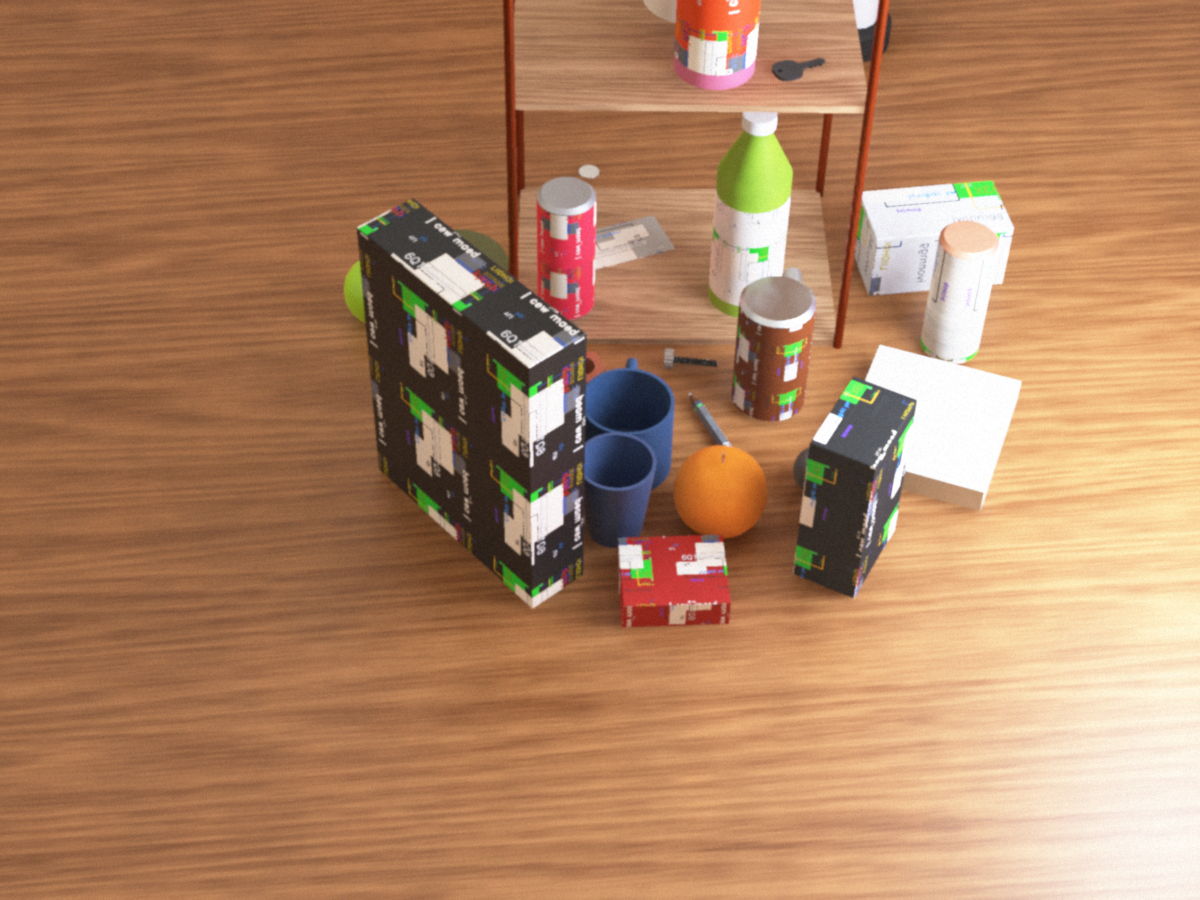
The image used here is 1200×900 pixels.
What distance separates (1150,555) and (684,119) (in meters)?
0.70

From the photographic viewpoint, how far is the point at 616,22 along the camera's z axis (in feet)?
5.82

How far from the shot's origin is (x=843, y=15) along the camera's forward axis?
1785 millimetres

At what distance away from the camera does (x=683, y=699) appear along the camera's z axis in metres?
1.61

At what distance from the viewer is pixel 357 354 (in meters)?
1.87

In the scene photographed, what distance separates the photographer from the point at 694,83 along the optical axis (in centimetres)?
170.9

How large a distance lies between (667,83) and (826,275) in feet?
1.04

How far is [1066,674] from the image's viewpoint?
1.63 metres

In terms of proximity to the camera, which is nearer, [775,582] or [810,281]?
[775,582]

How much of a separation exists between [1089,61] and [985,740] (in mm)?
925

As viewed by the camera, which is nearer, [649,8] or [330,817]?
[330,817]

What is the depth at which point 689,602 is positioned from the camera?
1.64m

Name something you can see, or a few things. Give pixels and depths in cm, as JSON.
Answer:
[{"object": "box", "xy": [476, 399], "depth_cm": 156.1}]

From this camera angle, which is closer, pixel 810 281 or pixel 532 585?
pixel 532 585

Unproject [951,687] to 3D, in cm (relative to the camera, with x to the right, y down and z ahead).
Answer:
(27.9, 18.8, 162.0)

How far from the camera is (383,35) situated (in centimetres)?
222.1

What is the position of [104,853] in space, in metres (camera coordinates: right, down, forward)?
(-0.364, 0.297, 1.503)

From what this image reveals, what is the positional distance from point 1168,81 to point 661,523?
847 mm
